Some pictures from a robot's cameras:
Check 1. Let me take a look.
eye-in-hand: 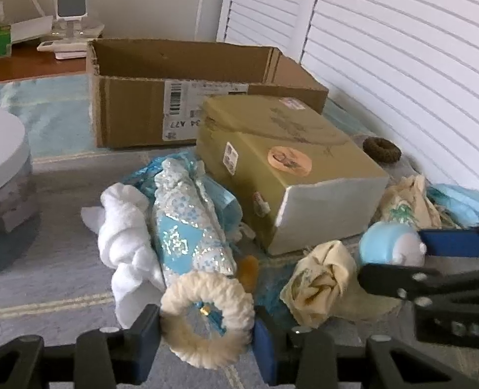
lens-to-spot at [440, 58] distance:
14.4 inches
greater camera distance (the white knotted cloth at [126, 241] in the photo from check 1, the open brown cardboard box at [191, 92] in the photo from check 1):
the open brown cardboard box
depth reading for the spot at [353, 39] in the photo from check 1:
19.4 inches
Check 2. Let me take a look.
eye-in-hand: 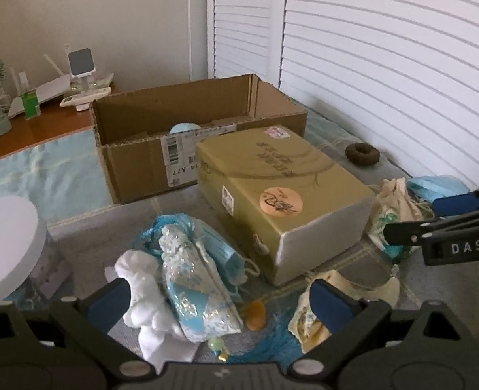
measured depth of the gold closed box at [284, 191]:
8.0 inches
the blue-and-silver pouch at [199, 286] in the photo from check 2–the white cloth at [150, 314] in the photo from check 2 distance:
1.4 inches
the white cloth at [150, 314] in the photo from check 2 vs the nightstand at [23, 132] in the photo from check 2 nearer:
the white cloth
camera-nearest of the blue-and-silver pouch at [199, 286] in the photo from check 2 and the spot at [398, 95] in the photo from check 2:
the blue-and-silver pouch at [199, 286] in the photo from check 2
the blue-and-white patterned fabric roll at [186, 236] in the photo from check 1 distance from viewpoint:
7.4 inches
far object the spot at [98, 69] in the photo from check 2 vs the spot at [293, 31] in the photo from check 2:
the spot at [98, 69] in the photo from check 2
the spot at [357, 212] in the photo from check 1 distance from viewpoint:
10.1 inches
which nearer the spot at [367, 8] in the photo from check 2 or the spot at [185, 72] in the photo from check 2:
the spot at [367, 8] in the photo from check 2
